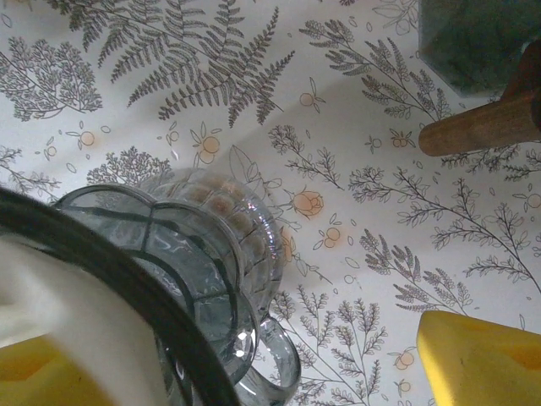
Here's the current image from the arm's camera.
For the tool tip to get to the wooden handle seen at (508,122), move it 4 inches to the right, 2 inches up and 2 inches forward.
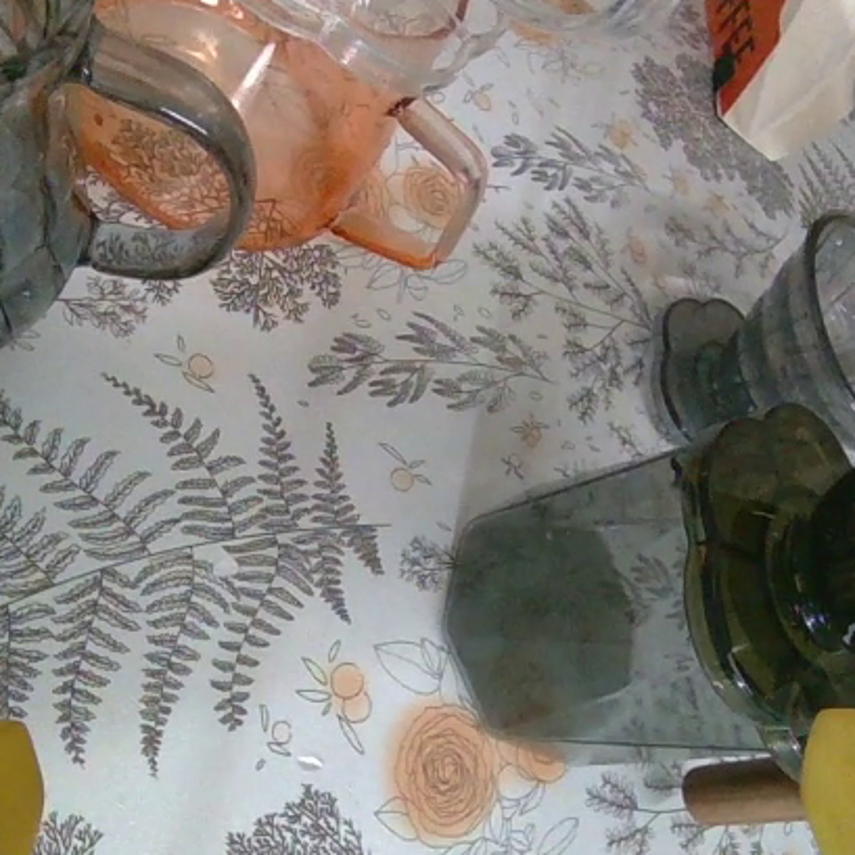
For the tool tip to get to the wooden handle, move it 4 inches to the right, 6 inches down and 5 inches forward.
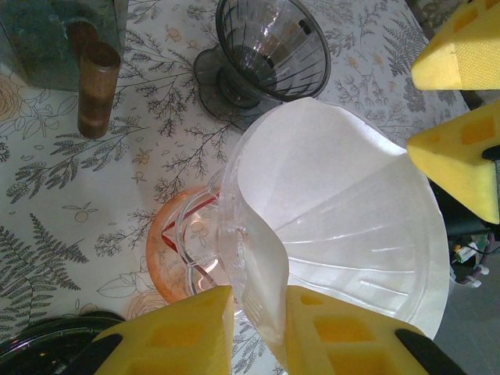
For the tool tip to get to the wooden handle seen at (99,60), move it 3 inches to the left, 2 inches up and 4 inches forward.
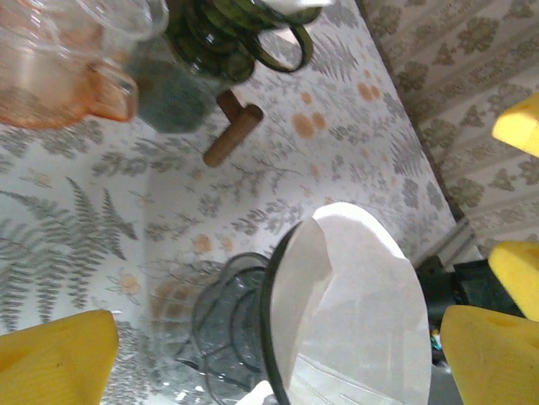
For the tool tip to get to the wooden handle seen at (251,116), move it 1 inch to the left, 1 inch up and 8 inches forward.
